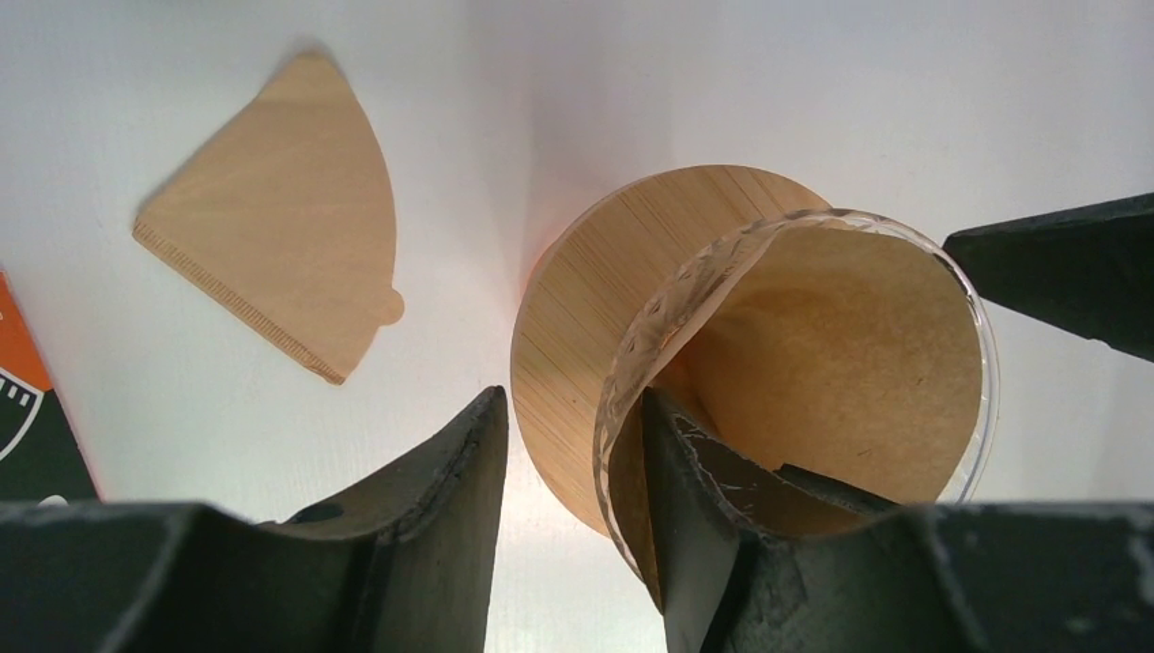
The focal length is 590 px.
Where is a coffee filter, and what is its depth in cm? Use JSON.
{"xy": [844, 354], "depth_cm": 15.4}
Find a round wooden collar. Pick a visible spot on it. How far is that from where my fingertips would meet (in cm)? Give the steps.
Where the fingertips would meet: pixel (573, 398), depth ≈ 14.9 cm
Round wooden collar: pixel (599, 259), depth ≈ 16.4 cm
Forward = object depth − fingertip depth = 16.4 − 14.9 = 1.5 cm
Right of the fingertips ≈ 0.7 cm
Down from the fingertips ≈ -3.7 cm
Total distance = √(forward² + right² + down²) = √(1.5² + 0.7² + (-3.7)²) = 4.1 cm
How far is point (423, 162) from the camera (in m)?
0.281
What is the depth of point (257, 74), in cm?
26.0
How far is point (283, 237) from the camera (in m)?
0.274
